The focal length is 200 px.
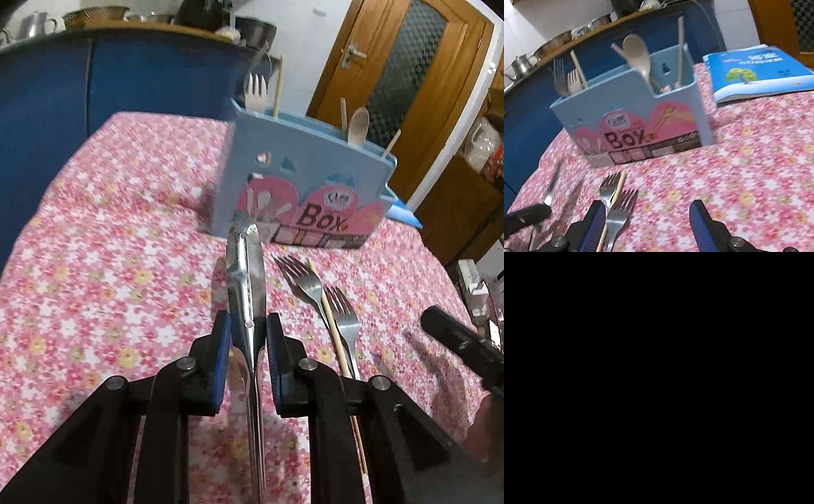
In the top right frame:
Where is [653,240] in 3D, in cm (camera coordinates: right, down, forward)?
(-0.4, 9.6, 14.5)

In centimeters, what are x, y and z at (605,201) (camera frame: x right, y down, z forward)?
(-6.0, 8.2, 20.0)

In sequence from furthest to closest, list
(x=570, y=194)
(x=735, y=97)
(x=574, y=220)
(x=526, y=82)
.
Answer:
1. (x=526, y=82)
2. (x=735, y=97)
3. (x=570, y=194)
4. (x=574, y=220)

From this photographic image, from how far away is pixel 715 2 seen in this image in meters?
1.210

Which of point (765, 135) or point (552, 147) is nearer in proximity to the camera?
point (765, 135)

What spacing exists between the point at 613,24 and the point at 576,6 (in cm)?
63.3

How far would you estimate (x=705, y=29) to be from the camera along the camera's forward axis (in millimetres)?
1181

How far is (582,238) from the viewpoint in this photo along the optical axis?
0.070 meters

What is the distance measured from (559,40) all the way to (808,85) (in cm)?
91.2

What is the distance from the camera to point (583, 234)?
7.3cm

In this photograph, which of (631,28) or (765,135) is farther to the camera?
(631,28)

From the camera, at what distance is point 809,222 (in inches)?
3.98

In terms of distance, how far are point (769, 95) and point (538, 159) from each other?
69.3cm

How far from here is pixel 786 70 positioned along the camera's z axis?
29.3 cm

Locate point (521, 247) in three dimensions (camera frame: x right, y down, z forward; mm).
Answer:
(-190, 161, 182)

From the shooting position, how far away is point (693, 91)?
0.198 m

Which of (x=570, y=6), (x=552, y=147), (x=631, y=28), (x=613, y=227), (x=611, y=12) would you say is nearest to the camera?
(x=613, y=227)

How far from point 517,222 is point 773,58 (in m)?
0.506

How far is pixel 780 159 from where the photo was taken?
0.160 m

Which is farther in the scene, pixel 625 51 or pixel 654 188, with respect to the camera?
pixel 625 51

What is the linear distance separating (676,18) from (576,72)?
0.923 meters

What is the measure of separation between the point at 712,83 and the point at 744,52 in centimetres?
20.7

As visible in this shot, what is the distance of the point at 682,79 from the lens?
0.239 m
